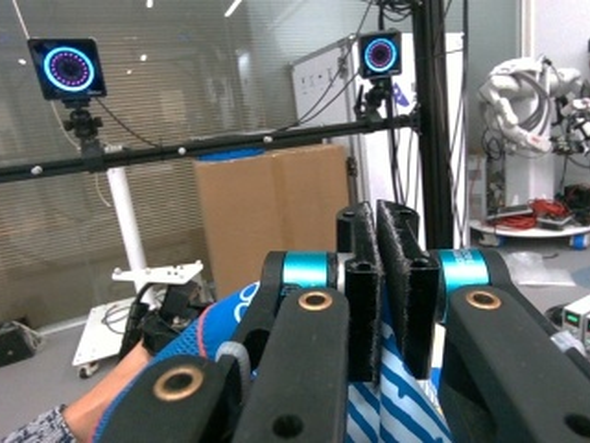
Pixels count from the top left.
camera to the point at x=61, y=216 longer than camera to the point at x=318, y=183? Yes
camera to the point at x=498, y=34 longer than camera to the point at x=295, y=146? Yes
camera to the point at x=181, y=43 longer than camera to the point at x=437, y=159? Yes
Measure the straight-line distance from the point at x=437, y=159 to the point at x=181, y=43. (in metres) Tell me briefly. Straight line: 1.67 metres.
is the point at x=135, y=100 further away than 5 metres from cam No
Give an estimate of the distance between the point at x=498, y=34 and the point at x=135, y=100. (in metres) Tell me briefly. 2.77 metres
